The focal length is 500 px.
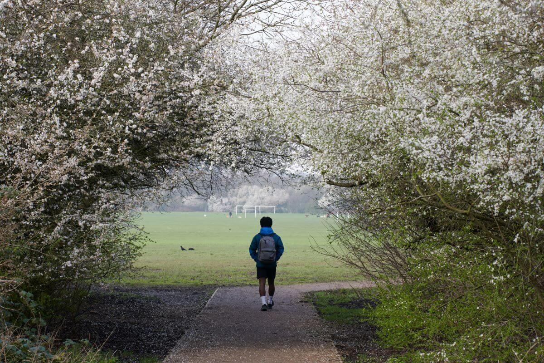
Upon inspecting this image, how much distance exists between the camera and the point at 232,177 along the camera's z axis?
12.3 metres

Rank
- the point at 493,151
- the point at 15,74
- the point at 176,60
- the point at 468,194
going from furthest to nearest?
the point at 176,60
the point at 15,74
the point at 468,194
the point at 493,151

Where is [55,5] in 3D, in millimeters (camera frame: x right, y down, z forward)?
(-3529, -2864, 8094)

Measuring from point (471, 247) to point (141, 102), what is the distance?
5.54 metres

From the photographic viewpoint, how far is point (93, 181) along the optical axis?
8.41m

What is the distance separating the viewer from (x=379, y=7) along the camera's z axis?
7727 mm

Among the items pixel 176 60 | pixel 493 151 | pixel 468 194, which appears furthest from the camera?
pixel 176 60

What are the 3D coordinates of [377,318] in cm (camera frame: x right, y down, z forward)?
(186, 243, 878)

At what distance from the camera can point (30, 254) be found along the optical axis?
22.8ft

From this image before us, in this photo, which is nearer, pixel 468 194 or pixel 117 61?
pixel 468 194

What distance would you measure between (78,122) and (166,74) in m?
1.84

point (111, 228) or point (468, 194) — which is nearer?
point (468, 194)

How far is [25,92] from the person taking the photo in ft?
26.1

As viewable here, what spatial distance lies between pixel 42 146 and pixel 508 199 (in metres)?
6.12

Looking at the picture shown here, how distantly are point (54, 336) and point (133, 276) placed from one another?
13.6 ft

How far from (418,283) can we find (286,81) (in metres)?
4.00

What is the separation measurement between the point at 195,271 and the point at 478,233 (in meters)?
17.9

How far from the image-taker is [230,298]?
12.9 meters

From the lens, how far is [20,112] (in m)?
7.40

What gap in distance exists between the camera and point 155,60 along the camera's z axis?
9.08 metres

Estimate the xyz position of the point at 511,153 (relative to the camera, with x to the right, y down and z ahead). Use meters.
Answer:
(2.22, -0.26, 4.60)

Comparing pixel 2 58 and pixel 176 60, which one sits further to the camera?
pixel 176 60

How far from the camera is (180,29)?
959 centimetres
